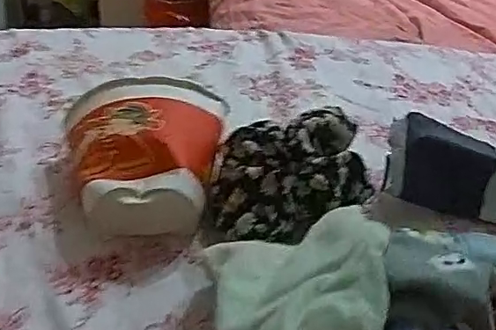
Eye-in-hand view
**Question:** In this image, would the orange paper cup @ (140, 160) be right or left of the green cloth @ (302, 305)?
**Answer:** left

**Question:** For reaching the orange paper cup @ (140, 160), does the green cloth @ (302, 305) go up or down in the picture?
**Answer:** up

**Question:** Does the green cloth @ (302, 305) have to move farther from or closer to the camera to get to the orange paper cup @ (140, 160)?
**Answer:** farther

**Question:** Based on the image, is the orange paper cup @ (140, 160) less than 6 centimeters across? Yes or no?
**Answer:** No.

